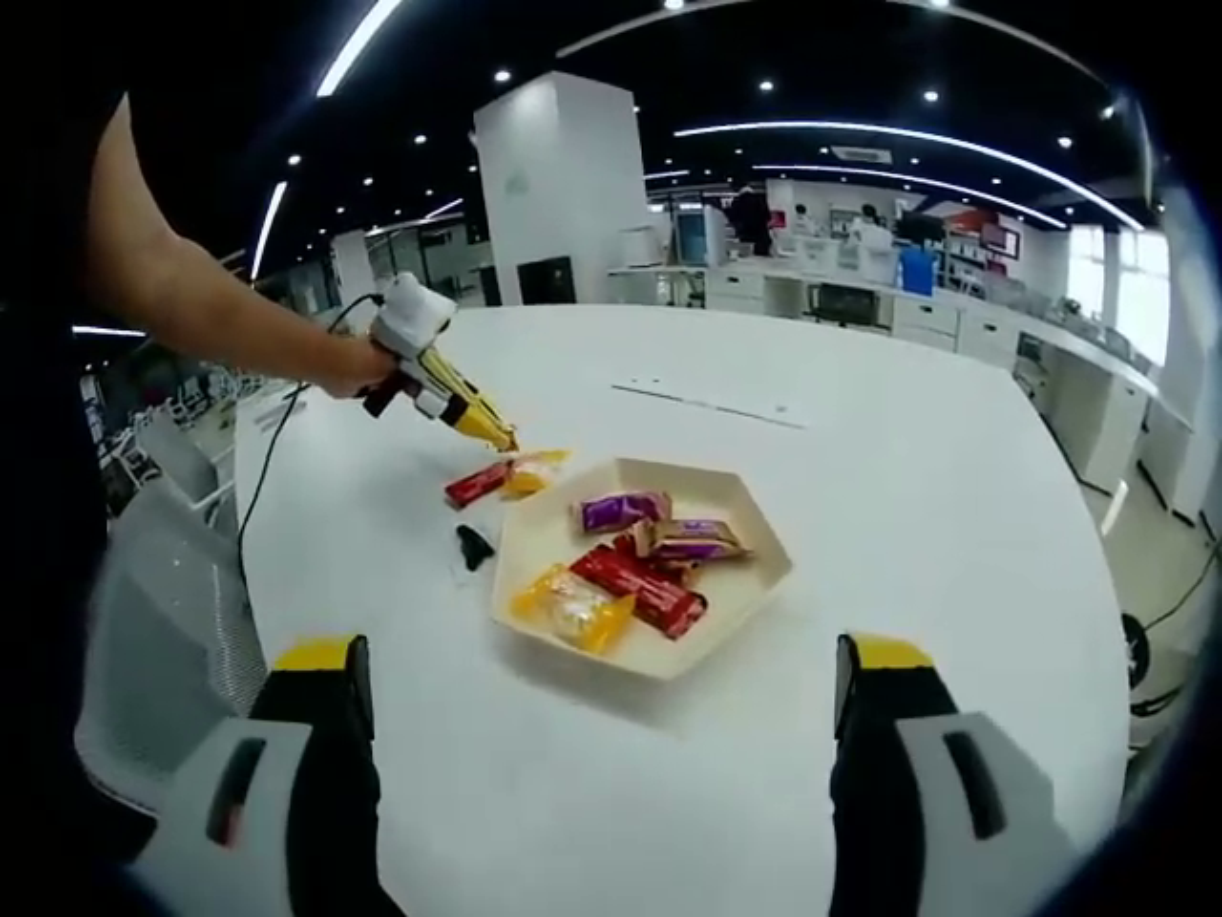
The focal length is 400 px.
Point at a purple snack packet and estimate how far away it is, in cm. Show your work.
Position in the image: (608, 514)
Opposite edges: (576, 520), (668, 502)
Size in pixels = sqrt((668 - 576)^2 + (520 - 502)^2) = 94 px
Physical size: about 7.6 cm
Distance = focal length * physical size / size in pixels = 400 * 7.6 / 94 = 32.3 cm
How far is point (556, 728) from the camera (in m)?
0.192
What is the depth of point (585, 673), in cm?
22.4
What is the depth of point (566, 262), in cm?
272.3
